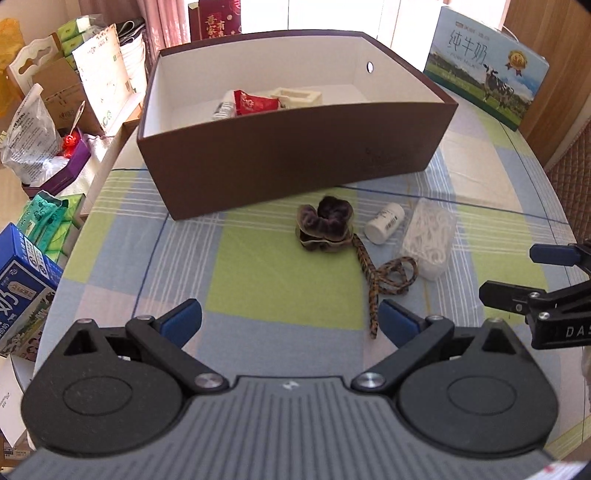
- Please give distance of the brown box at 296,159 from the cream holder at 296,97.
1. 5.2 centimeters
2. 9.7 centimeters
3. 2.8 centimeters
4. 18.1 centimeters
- 4. 18.1 centimeters
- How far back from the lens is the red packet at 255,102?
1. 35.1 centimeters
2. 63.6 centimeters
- 1. 35.1 centimeters
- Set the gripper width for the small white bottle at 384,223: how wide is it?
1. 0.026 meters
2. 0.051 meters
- 1. 0.026 meters
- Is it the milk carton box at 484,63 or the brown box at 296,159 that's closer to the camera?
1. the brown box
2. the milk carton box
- 1. the brown box
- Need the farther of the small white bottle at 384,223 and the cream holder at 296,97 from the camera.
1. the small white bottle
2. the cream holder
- 2. the cream holder
